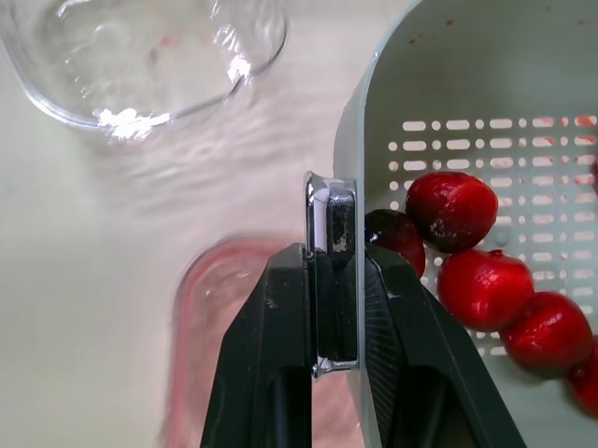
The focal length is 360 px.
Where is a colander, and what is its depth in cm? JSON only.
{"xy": [518, 126], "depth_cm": 14.3}
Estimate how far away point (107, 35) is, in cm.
26.3
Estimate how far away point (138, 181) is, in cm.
25.4
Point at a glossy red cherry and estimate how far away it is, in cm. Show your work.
Position in the image: (548, 341)
Edges: (522, 366), (578, 309)
Span in the image = √((578 − 522)² + (366 − 309)²) = 80 px
True span ≈ 2.9 cm
Distance = focal length × true span / span in the image = 360 × 2.9 / 80 = 13.1 cm
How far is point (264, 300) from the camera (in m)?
0.069
